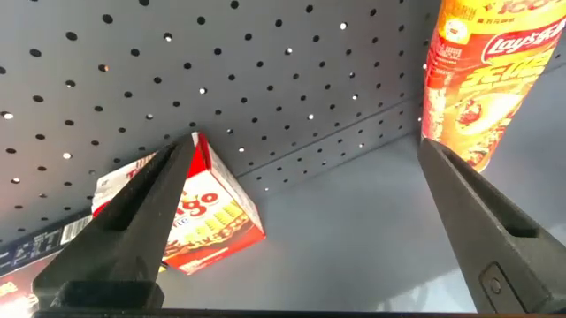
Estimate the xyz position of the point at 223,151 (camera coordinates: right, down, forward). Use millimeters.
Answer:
(-61, -11, 286)

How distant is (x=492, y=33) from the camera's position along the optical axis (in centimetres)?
18.6

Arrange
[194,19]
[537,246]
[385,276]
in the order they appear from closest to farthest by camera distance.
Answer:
[537,246]
[194,19]
[385,276]

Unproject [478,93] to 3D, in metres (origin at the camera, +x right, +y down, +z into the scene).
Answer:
(0.151, -0.055, 0.232)

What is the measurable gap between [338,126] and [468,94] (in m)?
0.12

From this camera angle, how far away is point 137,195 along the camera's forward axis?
9.1 cm

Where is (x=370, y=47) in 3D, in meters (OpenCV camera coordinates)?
(0.074, -0.102, 0.258)

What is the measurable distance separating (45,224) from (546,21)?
0.41 meters

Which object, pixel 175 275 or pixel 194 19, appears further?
pixel 175 275

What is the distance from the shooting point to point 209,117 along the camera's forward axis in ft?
0.83

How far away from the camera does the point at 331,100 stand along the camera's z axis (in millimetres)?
286

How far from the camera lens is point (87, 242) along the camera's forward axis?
7.4 centimetres

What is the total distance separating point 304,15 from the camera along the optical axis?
0.721 ft

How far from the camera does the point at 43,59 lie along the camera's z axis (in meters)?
0.18

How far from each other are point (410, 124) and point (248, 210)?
8.45 inches

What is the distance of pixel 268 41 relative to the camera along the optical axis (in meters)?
0.22

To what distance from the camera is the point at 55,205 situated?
258 mm

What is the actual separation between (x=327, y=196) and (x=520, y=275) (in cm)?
26.7

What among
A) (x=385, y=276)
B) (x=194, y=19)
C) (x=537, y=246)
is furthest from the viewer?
(x=385, y=276)

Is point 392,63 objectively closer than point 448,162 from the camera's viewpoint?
No

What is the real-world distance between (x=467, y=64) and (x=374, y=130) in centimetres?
13.5

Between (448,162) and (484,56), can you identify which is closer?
(448,162)

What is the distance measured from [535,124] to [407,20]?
0.699 ft
